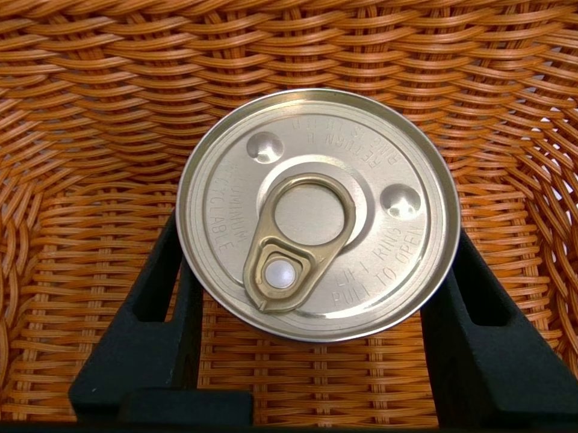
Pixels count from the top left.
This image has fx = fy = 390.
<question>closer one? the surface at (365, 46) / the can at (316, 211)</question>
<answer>can at (316, 211)</answer>
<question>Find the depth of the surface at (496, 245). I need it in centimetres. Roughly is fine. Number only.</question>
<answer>18</answer>
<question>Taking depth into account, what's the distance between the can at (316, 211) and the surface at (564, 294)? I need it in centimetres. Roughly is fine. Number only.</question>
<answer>13</answer>
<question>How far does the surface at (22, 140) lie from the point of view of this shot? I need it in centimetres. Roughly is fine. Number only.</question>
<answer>16</answer>
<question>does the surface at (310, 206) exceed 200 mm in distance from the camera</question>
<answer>no</answer>
